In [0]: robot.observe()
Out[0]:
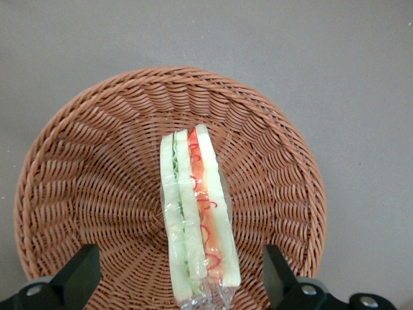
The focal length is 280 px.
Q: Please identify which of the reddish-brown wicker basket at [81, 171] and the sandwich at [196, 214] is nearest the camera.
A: The sandwich
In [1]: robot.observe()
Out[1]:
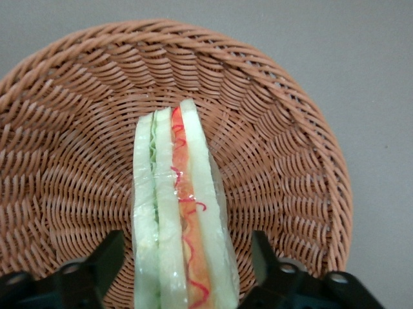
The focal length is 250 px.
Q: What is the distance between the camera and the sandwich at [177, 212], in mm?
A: 138 mm
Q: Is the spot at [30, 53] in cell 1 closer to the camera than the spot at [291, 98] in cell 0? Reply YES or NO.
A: YES
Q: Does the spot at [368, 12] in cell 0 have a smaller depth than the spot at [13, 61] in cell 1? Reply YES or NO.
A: NO
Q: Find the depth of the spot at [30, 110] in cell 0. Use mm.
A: 300 mm
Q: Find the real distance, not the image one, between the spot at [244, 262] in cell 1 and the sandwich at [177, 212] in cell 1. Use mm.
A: 126 mm
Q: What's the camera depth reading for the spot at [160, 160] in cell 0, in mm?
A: 251 mm
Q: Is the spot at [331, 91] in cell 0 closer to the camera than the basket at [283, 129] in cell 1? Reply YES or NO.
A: NO
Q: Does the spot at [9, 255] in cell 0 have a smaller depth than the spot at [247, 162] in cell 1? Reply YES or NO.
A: NO
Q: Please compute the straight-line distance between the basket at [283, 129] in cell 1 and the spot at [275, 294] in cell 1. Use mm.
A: 130 mm
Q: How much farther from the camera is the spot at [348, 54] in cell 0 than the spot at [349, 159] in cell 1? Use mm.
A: 71 mm
